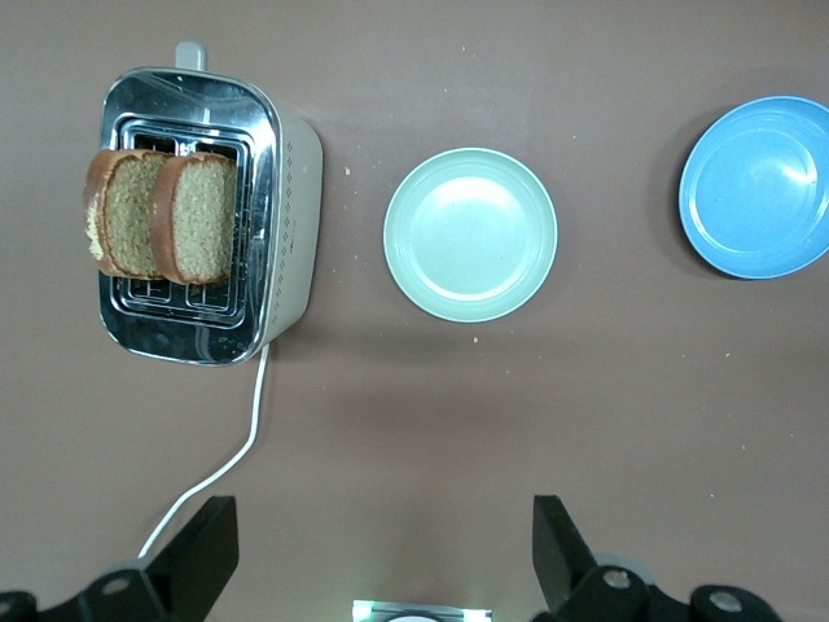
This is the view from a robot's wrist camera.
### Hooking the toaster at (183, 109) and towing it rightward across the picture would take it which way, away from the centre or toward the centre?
Toward the centre.

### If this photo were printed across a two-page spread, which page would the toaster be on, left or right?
Left.

